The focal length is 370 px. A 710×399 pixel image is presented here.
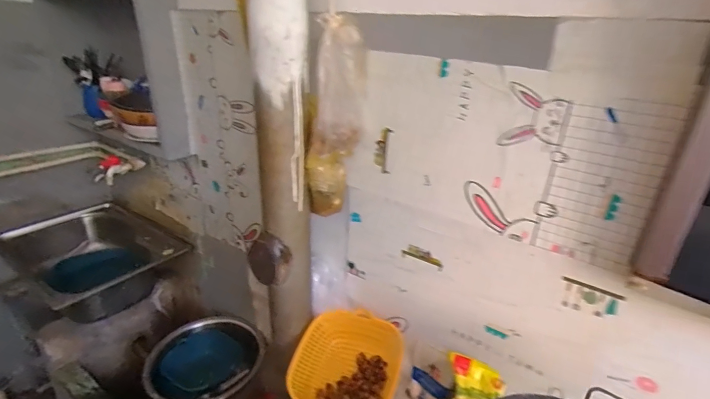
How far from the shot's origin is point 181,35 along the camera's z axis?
1135mm

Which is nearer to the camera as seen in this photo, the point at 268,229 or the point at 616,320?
the point at 616,320

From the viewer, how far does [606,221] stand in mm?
581

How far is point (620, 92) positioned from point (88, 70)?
2010mm

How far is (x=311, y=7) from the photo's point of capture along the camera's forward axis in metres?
0.687

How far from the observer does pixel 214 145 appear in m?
1.254

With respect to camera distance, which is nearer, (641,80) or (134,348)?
(641,80)

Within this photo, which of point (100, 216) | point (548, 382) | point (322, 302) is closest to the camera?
point (548, 382)

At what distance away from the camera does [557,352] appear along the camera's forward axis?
71.6cm

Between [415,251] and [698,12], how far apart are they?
0.603m

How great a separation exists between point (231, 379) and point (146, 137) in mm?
872

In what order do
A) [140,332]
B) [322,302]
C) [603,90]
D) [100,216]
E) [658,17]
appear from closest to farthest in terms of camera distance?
[658,17]
[603,90]
[322,302]
[140,332]
[100,216]

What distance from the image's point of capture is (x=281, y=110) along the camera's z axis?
2.335 feet

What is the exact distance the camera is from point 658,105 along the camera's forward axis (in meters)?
0.499

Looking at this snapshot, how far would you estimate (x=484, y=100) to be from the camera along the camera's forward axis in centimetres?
64.5

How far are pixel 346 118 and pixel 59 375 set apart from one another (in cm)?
150.6

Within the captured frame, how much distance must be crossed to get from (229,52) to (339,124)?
54.4cm

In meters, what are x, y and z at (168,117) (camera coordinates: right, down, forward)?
(-0.591, -0.260, 1.226)

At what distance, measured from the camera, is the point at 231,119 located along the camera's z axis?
111.8 centimetres

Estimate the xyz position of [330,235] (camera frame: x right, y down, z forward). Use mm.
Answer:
(-59, 89, 943)

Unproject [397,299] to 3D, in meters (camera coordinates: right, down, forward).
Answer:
(0.105, 0.241, 0.903)

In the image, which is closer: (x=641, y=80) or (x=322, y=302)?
(x=641, y=80)

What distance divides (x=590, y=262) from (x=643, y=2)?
0.397m
